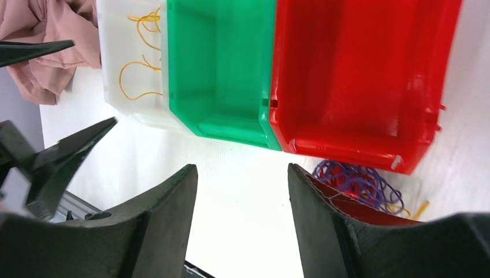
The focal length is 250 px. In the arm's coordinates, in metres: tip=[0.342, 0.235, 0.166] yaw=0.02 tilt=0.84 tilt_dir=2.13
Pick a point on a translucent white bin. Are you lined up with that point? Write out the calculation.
Translucent white bin: pixel (123, 46)
Spot straight below the gripper: (299, 137)
Gap right in the image ≈ -0.250 m
Gap up in the image ≈ 0.104 m
Image right, in the arm's axes = (cos(yaw), sin(yaw)) = (cos(0.02), sin(0.02)) = (1.000, 0.020)
Image up, in the arm's axes = (-sin(yaw), cos(yaw)) = (-0.020, 1.000)
Move = gap right * image right + gap up * image up = -0.250 * (1.000, 0.020) + 0.104 * (-0.020, 1.000) = (-0.252, 0.099) m
Goal = tip + move = (0.342, 0.235) + (-0.252, 0.099) = (0.090, 0.334) m
Length of the move = sqrt((-0.252)^2 + 0.099^2) = 0.271 m
Lined up (within 0.02 m)? 0.271 >= 0.02, so no
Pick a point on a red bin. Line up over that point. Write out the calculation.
Red bin: pixel (361, 49)
Spot straight below the gripper: (299, 137)
Gap right in the image ≈ 0.046 m
Gap up in the image ≈ 0.085 m
Image right, in the arm's axes = (cos(yaw), sin(yaw)) = (cos(0.02), sin(0.02)) = (1.000, 0.020)
Image up, in the arm's axes = (-sin(yaw), cos(yaw)) = (-0.020, 1.000)
Move = gap right * image right + gap up * image up = 0.046 * (1.000, 0.020) + 0.085 * (-0.020, 1.000) = (0.044, 0.086) m
Goal = tip + move = (0.342, 0.235) + (0.044, 0.086) = (0.386, 0.321) m
Length of the move = sqrt(0.044^2 + 0.086^2) = 0.097 m
Already lined up (within 0.02 m)? 0.097 >= 0.02, so no
